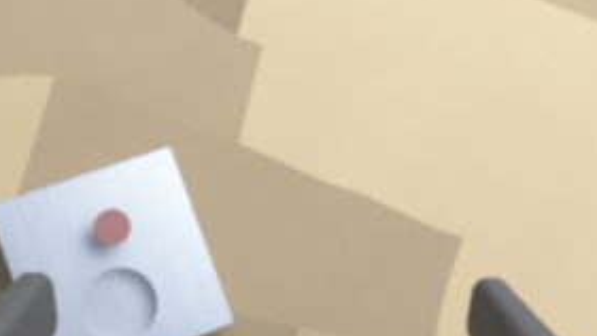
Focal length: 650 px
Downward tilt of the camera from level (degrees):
71
